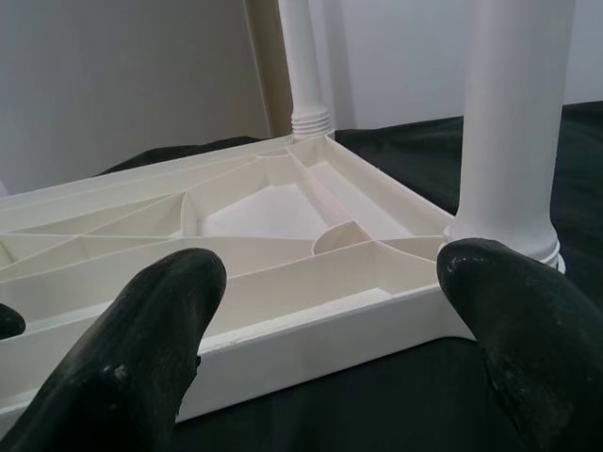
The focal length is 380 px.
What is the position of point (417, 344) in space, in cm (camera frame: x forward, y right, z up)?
(18.4, 5.6, -5.9)

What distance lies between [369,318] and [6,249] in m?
0.310

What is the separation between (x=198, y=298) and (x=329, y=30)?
59.2 cm

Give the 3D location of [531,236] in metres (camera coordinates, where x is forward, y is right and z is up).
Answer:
(0.169, 0.103, -0.006)

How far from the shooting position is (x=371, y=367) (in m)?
0.180

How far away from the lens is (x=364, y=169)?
0.365m

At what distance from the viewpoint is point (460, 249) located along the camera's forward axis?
9.4cm

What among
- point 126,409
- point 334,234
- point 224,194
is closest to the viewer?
point 126,409

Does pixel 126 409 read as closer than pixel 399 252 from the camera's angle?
Yes

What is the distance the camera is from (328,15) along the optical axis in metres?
0.572

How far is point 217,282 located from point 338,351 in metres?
0.099

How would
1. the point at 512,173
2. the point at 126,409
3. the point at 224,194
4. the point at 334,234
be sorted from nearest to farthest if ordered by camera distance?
the point at 126,409 < the point at 512,173 < the point at 334,234 < the point at 224,194

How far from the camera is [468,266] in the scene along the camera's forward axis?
8.6 centimetres

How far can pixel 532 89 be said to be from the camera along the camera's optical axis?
14.6 cm

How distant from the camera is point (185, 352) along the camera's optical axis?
3.03 inches

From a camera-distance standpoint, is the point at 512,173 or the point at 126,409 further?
the point at 512,173

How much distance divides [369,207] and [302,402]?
8.00 inches

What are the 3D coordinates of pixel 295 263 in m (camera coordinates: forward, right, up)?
(0.200, -0.003, -0.021)

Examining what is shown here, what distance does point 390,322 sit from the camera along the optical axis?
0.174 meters

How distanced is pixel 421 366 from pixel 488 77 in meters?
0.128

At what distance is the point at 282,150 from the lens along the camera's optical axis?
1.473 ft

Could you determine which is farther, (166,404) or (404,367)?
(404,367)

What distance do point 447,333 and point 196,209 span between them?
0.892 feet
